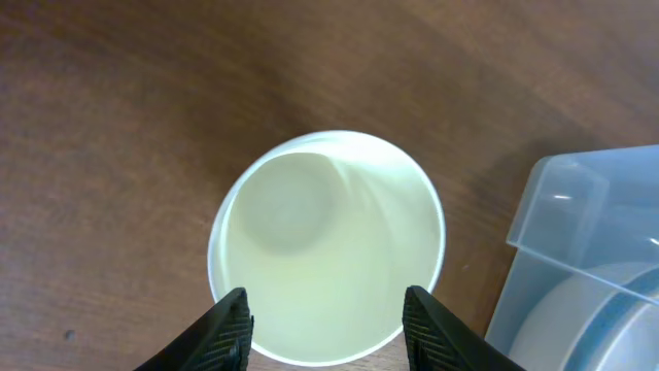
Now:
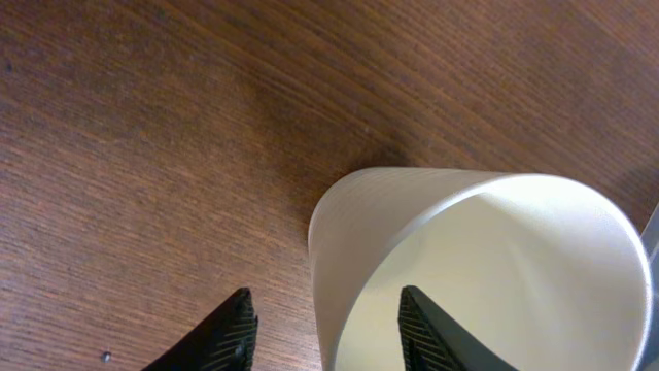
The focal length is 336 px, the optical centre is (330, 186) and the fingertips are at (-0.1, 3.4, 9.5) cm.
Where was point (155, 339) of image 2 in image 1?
[114, 317]
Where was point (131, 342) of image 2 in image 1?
[91, 321]
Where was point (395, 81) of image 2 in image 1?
[301, 95]
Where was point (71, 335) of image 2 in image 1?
[37, 318]
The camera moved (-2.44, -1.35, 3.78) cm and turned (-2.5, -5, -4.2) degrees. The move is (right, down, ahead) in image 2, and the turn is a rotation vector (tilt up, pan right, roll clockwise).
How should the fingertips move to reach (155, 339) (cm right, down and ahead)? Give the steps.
In image 1: (114, 317)
Lens distortion: small
Corrected for the turn = (114, 317) rotated by (2.5, 5, 4.2) degrees = (148, 280)
Shift in y = 280 - 339 = -59 px
Pixels from centre = 280 - 186 = 94 px
Depth = (focal length · move down - pixels from centre · move ahead) / shift = (336 · (-1.35) - 94 · 3.78) / (-59) = (-453.6 - 355.32) / (-59) = -808.92 / (-59) = 13.7 cm
Right of the camera = (x - centre x) · depth / focal length = (155 - 330) · 13.7 / 336 = -7.1 cm
Down from the camera = (y - centre y) · depth / focal length = (339 - 186) · 13.7 / 336 = 6.2 cm
From the fingertips = (right, down, depth) - fingertips = (-7.1, 6.2, 13.7) - (-0.1, 3.4, 9.5) = (-7.0, 2.8, 4.2) cm
Would closing now pinch that exact spot? no
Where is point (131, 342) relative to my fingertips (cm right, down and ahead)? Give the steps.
In image 1: (91, 321)
Lens distortion: small
Corrected for the turn = (91, 321) rotated by (2.5, 5, 4.2) degrees = (128, 282)
Shift in y = 282 - 342 = -60 px
Pixels from centre = 282 - 186 = 96 px
Depth = (focal length · move down - pixels from centre · move ahead) / shift = (336 · (-1.35) - 96 · 3.78) / (-60) = (-453.6 - 362.88) / (-60) = -816.48 / (-60) = 13.6 cm
Right of the camera ≈ -8.2 cm
Down from the camera ≈ 6.4 cm
From the fingertips = (right, down, depth) - fingertips = (-8.2, 6.4, 13.6) - (-0.1, 3.4, 9.5) = (-8.1, 3.0, 4.1) cm
Would closing now pinch that exact spot? no
